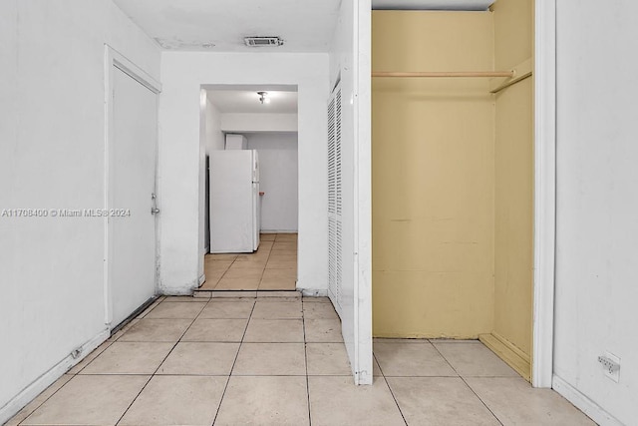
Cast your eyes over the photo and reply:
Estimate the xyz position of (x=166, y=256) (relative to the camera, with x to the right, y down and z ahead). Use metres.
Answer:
(-1.52, 0.44, 3.79)

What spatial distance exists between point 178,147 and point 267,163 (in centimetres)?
502

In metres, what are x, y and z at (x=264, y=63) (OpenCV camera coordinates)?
(-0.55, -1.51, 3.84)

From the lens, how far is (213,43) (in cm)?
360

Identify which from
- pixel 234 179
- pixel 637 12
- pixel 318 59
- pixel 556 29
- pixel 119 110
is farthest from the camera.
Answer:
pixel 234 179

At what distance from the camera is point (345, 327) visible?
252cm

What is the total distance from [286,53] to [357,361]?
305 centimetres

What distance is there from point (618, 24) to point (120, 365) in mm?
3053

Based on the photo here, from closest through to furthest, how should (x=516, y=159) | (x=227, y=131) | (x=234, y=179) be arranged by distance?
(x=516, y=159) < (x=234, y=179) < (x=227, y=131)

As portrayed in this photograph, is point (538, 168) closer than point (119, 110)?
Yes

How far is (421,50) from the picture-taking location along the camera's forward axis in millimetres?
2662

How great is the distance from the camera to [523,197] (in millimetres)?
2291

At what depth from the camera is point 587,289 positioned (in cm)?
177

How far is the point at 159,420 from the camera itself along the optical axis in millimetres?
1705

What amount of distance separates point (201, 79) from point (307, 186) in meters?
1.51

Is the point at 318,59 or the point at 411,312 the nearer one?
the point at 411,312

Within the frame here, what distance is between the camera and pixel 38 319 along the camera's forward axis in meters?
1.96

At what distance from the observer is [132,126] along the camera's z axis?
316 cm

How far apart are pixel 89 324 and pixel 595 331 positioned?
9.29 ft

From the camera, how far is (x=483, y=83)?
2.62 meters

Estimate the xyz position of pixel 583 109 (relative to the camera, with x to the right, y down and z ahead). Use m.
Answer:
(1.25, -0.49, 1.80)

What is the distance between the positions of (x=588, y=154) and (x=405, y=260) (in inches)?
49.7
